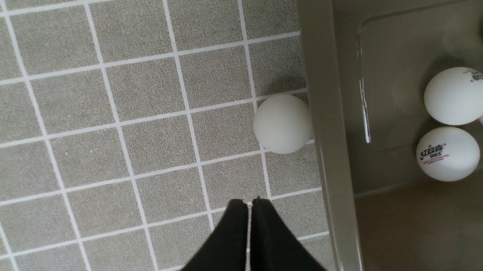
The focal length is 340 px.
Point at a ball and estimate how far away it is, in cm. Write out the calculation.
Pixel: (282, 121)
Endpoints: (282, 95), (282, 153)
Apparent span = 153 − 95 = 58 px
True span ≈ 4.0 cm
Depth = focal length × true span / apparent span = 340 × 4.0 / 58 = 23.4 cm
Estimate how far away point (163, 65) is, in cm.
22.6
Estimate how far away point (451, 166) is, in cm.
24.0
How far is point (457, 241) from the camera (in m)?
0.215
